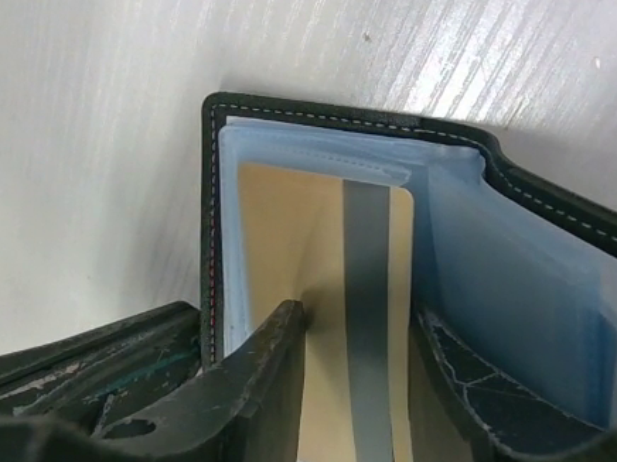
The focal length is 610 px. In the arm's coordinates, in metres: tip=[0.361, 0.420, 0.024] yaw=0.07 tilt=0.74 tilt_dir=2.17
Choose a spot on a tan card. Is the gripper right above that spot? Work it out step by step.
Tan card: at (326, 225)
Going straight down, the gripper lands at: (352, 311)
Gap right in the image ≈ -0.004 m
Gap up in the image ≈ 0.022 m
Image right, in the arm's axes = (cos(yaw), sin(yaw)) = (cos(0.07), sin(0.07)) = (0.998, 0.070)
Image up, in the arm's axes = (-sin(yaw), cos(yaw)) = (-0.070, 0.998)
Move = gap right * image right + gap up * image up = -0.004 * (0.998, 0.070) + 0.022 * (-0.070, 0.998) = (-0.006, 0.022) m
Goal = tip + move = (0.361, 0.420) + (-0.006, 0.022) = (0.355, 0.442) m
Length of the move = sqrt((-0.006)^2 + 0.022^2) = 0.023 m
Lined up (within 0.02 m)? 0.023 >= 0.02, so no
